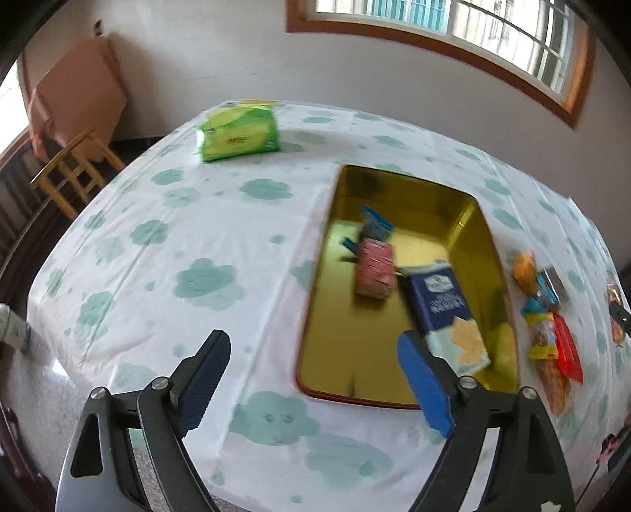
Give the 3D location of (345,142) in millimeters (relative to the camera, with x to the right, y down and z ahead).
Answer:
(56, -224, 392)

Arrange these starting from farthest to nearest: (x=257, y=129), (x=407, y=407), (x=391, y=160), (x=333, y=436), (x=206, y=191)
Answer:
1. (x=391, y=160)
2. (x=257, y=129)
3. (x=206, y=191)
4. (x=333, y=436)
5. (x=407, y=407)

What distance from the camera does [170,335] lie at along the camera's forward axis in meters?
0.190

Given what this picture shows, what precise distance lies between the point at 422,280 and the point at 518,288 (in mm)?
161

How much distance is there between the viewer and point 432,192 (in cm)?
25.9

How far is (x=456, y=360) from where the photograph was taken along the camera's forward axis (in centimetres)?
16.6

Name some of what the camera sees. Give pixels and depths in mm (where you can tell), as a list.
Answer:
- green tissue pack (236, 133): 325 mm
- blue cracker pack (443, 303): 197 mm
- pink snack (375, 268): 203 mm
- small blue packet (376, 224): 241 mm
- cloud-print tablecloth (189, 244): 250 mm
- gold tin tray (315, 315)

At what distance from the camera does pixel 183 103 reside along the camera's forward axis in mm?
1213

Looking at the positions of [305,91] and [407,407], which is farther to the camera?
[305,91]

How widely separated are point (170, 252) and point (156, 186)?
161 mm

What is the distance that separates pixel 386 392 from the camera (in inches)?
6.74

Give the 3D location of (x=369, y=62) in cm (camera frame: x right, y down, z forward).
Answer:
(25.8, -94.8, 80.4)

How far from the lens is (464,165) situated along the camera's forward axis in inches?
15.27

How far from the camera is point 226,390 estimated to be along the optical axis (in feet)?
0.550

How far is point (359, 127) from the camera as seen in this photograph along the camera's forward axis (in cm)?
44.0

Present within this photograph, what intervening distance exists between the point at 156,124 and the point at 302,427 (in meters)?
2.158

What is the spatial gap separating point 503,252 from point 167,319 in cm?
41.3

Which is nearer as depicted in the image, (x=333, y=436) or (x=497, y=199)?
(x=333, y=436)
